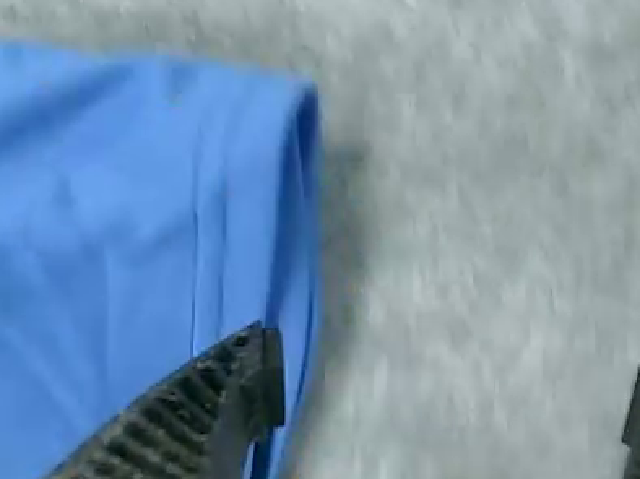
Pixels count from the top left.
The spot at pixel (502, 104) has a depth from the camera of 0.19 m.
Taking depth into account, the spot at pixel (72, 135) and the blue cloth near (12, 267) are 0.04 m apart.
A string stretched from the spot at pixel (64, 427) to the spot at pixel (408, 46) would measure 0.14 m.
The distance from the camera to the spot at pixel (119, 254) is 0.19 m.
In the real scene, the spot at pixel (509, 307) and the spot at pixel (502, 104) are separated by 0.05 m, point to point.
